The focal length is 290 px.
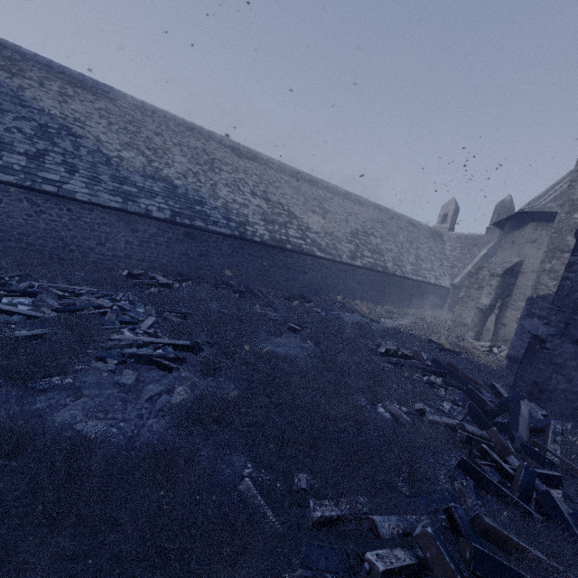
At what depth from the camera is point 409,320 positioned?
20000 millimetres

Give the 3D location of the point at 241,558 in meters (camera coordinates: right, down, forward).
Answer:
(-0.38, 2.17, 2.33)

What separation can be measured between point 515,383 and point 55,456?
32.2ft

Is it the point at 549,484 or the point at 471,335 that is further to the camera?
the point at 471,335

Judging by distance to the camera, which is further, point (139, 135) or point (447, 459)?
point (139, 135)

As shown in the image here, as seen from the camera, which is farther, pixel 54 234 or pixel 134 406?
pixel 54 234

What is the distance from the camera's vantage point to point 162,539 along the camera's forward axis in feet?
7.34

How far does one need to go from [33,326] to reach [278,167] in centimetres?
1918

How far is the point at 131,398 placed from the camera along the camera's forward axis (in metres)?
4.39

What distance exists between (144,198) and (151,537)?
13.1 m

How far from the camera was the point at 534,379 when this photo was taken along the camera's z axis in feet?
24.0

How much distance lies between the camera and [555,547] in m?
3.12

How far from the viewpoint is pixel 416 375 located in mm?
7828

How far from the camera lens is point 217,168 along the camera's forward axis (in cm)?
1694

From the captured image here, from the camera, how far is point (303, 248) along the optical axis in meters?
17.0

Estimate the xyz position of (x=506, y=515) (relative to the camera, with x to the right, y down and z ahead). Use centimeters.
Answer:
(265, 276, 352)

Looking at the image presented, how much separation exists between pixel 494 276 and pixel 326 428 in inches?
568

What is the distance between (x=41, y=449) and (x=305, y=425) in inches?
114

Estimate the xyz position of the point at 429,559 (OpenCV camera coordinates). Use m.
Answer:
(1.22, 2.35, 2.51)

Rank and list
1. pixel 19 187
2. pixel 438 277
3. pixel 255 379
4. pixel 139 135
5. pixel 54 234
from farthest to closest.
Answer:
1. pixel 438 277
2. pixel 139 135
3. pixel 54 234
4. pixel 19 187
5. pixel 255 379

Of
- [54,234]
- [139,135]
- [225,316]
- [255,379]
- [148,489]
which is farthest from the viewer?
[139,135]

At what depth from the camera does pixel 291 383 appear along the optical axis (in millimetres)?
5238

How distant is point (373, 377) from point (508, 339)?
11691 mm
